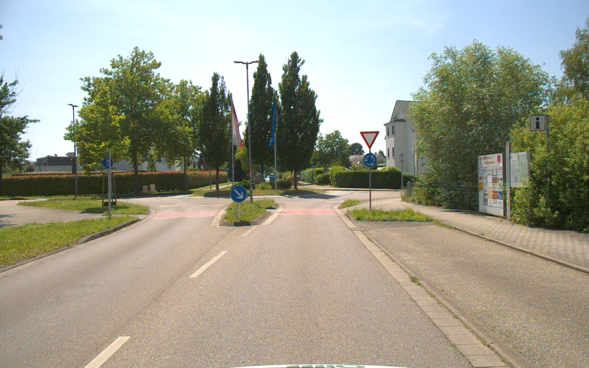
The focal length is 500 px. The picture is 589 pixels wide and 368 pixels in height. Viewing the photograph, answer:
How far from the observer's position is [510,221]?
49.5 ft

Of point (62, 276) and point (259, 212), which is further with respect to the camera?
point (259, 212)

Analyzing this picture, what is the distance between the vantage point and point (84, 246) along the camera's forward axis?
13248 mm

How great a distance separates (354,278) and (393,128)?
59478mm

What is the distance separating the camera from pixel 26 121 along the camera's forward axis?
24.9 meters

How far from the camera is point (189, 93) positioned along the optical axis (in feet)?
195

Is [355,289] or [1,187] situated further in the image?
[1,187]

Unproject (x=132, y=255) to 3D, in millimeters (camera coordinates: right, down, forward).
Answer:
(-3648, 1545, 10806)

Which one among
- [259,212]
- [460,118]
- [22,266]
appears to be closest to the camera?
[22,266]

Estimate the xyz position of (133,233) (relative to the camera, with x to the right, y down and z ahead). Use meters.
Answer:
(-5.38, 1.63, 16.11)

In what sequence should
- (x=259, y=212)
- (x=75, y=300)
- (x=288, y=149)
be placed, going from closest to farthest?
1. (x=75, y=300)
2. (x=259, y=212)
3. (x=288, y=149)

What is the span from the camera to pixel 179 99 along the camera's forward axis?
56.3 m

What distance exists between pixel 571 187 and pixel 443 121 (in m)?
9.00

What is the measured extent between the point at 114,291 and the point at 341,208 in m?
19.5

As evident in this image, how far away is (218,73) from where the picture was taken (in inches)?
1722

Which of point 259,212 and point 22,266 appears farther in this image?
point 259,212

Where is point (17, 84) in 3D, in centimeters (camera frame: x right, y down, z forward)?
(-1667, -542, 2927)

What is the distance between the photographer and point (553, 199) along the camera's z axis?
1343 centimetres

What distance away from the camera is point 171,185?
2678 inches

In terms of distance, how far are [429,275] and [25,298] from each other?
19.8ft

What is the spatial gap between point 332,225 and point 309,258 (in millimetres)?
7215

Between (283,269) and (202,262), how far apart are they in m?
1.71

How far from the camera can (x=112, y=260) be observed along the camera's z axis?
10.1m
